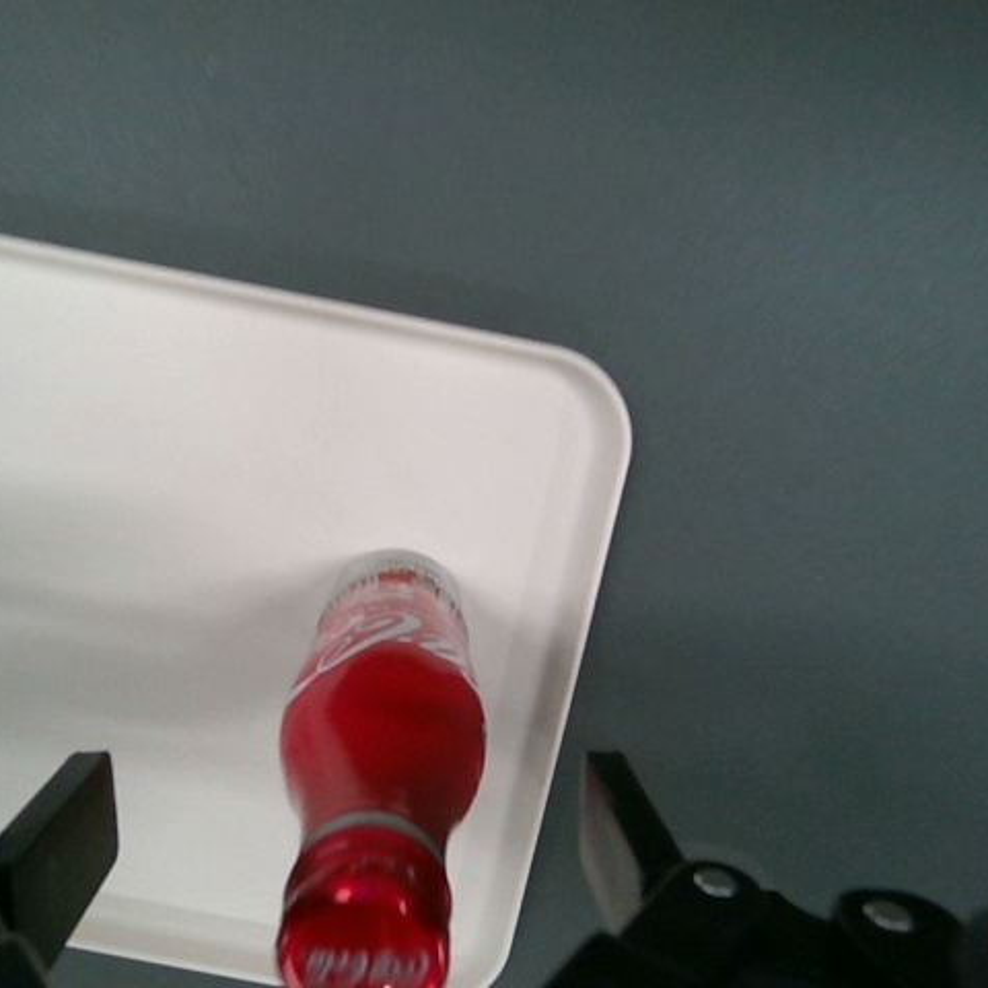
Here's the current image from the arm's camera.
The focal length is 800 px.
> Which way must you shift to be aligned with the tray at [48, 495]: left or right?
Left
> Robot, how far forward along the gripper's pointing direction is the bottle at [383, 729] from your fingertips in millimeters?
22 mm
> How far do the fingertips need to slide left or right to match up with the bottle at [383, 729] in millimeters?
8 mm right
> The tray at [48, 495] — depth in millimeters?
306 mm
